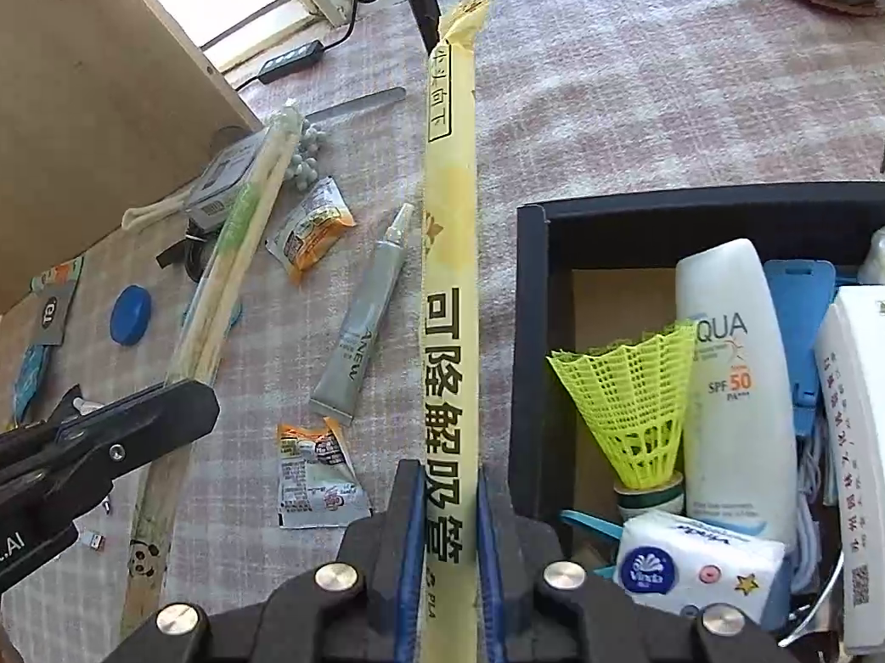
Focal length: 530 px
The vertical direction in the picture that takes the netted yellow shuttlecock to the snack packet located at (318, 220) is up.
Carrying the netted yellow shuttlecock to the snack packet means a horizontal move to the left in the frame.
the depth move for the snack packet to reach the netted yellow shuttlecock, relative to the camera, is closer
